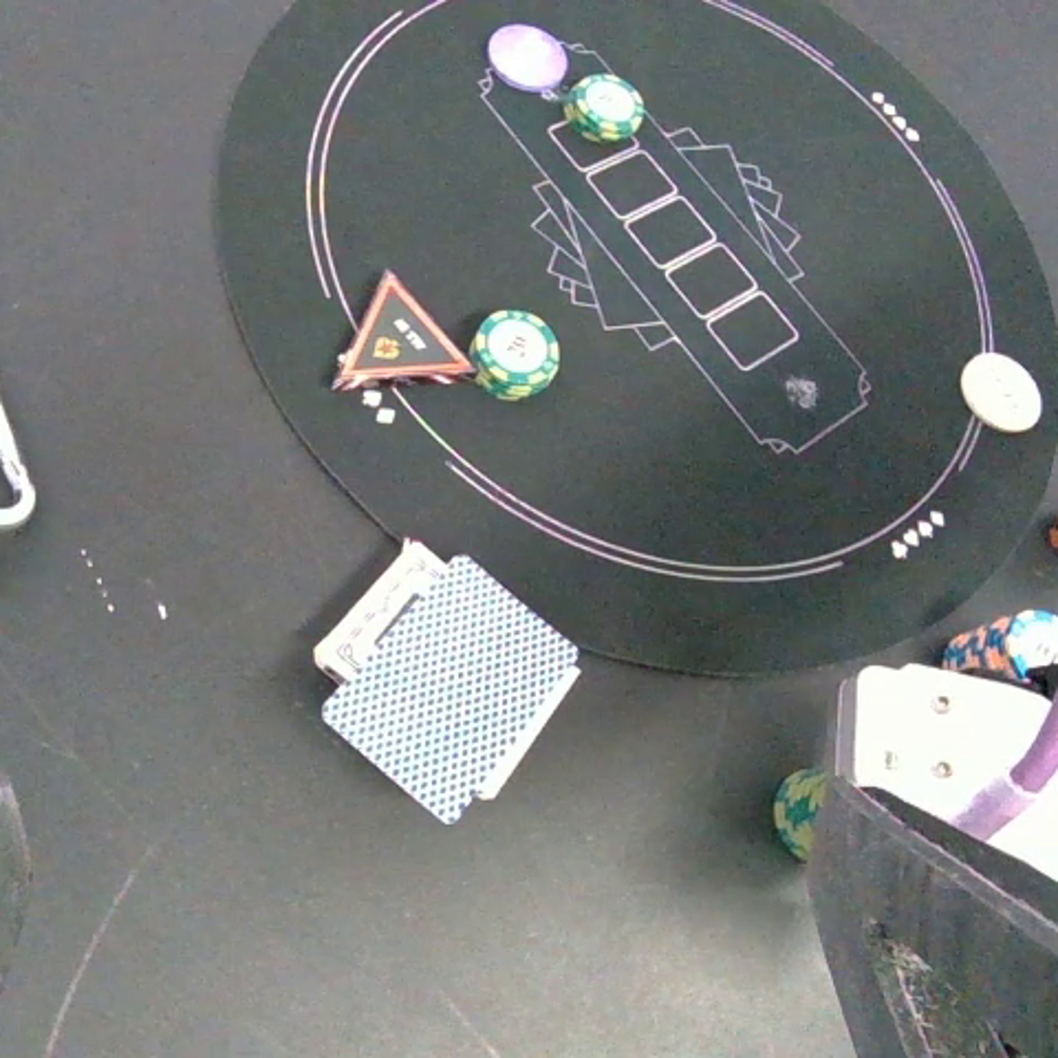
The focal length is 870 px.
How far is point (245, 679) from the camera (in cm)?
35.3
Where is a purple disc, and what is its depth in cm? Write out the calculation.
Location: (525, 54)
Endpoints: (490, 58), (567, 58)
Span in pixels = 567 - 490 = 77 px
Actual span ≈ 4.6 cm
Distance from the camera = focal length * actual span / span in pixels = 870 * 4.6 / 77 = 52.0 cm
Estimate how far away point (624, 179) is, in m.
0.48
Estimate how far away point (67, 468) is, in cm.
36.9
